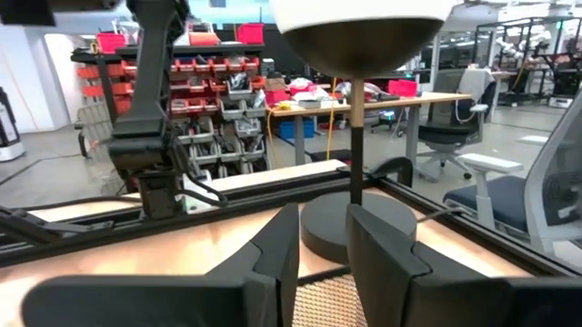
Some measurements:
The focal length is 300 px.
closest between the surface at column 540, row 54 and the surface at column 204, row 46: The surface at column 204, row 46.
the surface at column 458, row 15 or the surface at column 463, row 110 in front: The surface at column 463, row 110.
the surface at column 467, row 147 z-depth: 3.24 metres.
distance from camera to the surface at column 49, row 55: 4.32 metres.
